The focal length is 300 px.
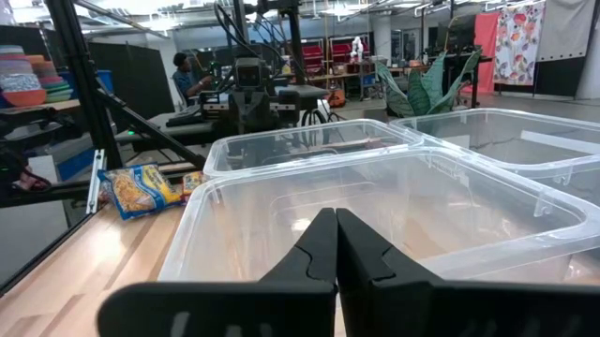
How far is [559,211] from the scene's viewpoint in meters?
0.20

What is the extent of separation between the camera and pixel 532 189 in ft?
0.71

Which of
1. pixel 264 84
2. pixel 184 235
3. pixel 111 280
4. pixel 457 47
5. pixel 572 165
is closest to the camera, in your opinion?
pixel 184 235

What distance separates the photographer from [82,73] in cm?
67.4

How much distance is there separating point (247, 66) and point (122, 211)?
366 millimetres

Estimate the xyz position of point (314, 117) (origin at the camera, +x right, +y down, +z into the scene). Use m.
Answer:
(0.054, -0.235, 1.296)

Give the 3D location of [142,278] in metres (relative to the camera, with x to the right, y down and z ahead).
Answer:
(-0.217, 0.144, 0.409)

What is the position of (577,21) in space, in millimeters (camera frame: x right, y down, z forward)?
(3921, -2164, 4297)

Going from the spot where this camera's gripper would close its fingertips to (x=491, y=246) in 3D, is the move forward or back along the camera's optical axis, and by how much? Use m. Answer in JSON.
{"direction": "forward", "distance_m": 0.044}

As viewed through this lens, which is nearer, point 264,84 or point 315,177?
point 315,177

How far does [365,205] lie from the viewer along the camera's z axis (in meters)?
0.34

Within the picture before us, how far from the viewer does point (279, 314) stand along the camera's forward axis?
3.4 cm

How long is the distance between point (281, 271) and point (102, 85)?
0.83 meters

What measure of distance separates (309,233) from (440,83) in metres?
0.54

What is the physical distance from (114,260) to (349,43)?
5.21m

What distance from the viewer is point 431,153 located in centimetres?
32.2

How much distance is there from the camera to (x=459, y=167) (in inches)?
11.42

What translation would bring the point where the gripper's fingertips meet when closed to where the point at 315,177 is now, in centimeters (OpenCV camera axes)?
(0.3, -1.3, 20.5)

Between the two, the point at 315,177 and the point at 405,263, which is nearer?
the point at 405,263

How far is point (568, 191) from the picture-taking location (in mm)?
256

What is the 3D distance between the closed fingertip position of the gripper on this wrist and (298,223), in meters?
0.23

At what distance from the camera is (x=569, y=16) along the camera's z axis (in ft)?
14.24

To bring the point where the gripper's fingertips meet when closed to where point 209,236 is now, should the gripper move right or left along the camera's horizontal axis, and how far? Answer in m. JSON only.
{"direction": "left", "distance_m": 0.089}

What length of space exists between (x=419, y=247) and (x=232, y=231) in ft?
0.74

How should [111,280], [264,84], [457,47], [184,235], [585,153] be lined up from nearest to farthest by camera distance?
1. [184,235]
2. [585,153]
3. [111,280]
4. [264,84]
5. [457,47]

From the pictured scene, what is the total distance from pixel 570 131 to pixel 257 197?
0.39 m

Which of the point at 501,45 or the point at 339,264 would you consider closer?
the point at 339,264
